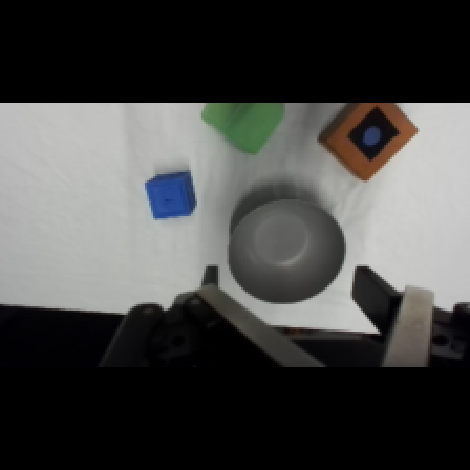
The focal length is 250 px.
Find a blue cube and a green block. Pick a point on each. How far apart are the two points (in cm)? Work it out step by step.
Blue cube: at (171, 196), depth ≈ 36.6 cm
Green block: at (244, 124), depth ≈ 33.6 cm
Gap across the image ≈ 13.8 cm
Depth gap = 36.6 - 33.6 = 3.0 cm
Straight-line distance = sqrt(gap across the image^2 + depth gap^2) = sqrt(13.8^2 + 3.0^2) = 14.1 cm
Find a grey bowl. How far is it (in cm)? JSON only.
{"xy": [286, 250], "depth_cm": 44.5}
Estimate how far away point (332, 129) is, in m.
0.355
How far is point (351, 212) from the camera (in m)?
0.423
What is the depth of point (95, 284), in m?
0.481
